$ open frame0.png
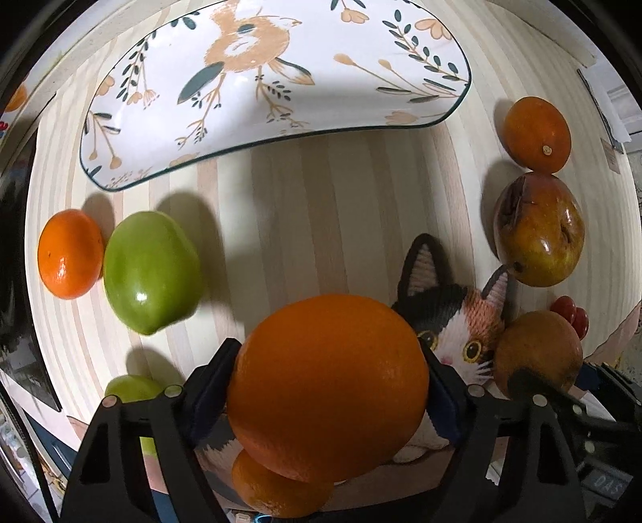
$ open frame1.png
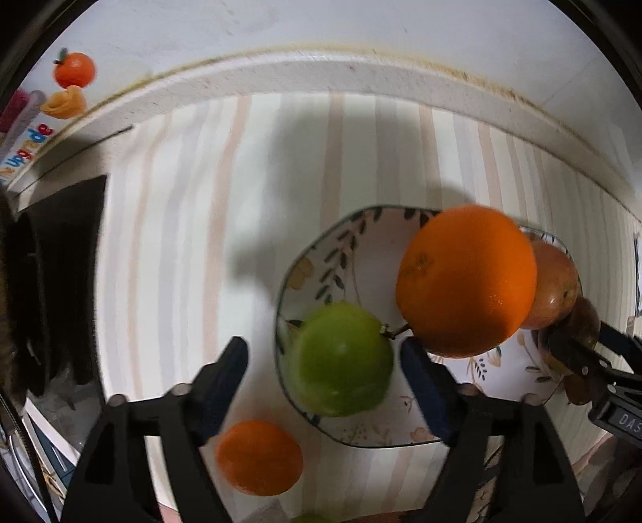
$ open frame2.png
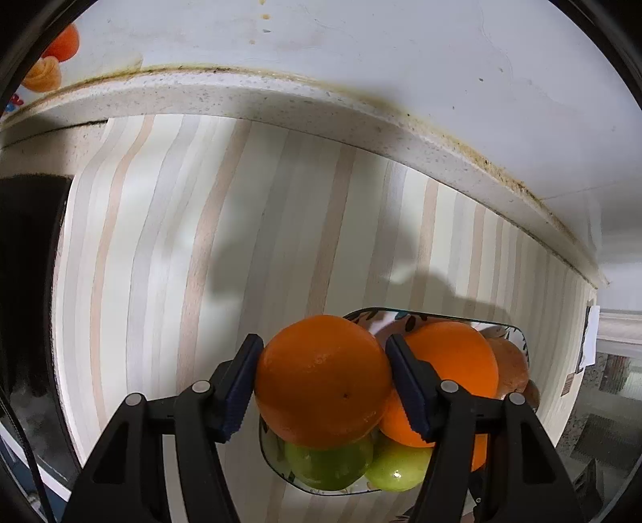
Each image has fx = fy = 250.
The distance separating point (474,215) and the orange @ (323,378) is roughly 8.2 in.
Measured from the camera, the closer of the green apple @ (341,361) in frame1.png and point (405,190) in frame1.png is the green apple @ (341,361) in frame1.png.
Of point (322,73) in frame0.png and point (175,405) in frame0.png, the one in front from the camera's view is point (175,405) in frame0.png.
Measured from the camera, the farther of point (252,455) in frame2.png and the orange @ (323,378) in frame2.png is point (252,455) in frame2.png.
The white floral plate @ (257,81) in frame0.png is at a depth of 3.8 in.
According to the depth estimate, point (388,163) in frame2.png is 7.0 in from the camera.
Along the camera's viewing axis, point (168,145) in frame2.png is 5.4 in out.
